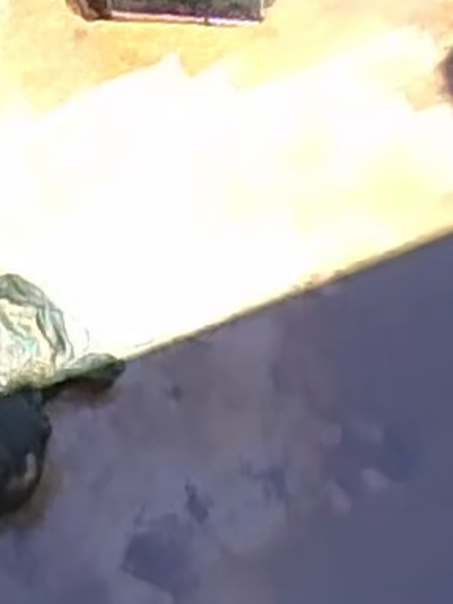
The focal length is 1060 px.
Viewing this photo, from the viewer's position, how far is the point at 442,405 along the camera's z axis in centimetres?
130.9

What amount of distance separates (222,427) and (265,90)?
665 millimetres

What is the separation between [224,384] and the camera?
4.257 ft

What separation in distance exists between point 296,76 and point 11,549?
915mm

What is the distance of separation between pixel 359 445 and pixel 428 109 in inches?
25.67

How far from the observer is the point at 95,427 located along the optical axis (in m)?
1.249

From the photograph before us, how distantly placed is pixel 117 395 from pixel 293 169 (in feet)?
1.870

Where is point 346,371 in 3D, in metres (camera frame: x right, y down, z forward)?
(0.147, 0.085, 1.323)

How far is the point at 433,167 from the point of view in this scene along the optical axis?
1.636 metres

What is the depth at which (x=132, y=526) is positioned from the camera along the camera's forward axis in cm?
118.9

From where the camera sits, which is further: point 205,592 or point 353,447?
point 353,447

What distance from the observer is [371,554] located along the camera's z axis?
47.17 inches

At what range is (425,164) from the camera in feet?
5.366

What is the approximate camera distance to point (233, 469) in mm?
1243

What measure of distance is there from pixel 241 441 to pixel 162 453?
0.094 meters

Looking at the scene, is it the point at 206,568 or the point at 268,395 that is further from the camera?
the point at 268,395

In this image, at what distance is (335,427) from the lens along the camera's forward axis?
1.287 m

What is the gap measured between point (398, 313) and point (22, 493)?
0.526 metres

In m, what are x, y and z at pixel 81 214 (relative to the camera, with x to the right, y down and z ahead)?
(-0.250, -0.150, 1.807)

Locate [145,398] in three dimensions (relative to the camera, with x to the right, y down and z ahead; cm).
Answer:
(-9.8, 11.6, 128.1)
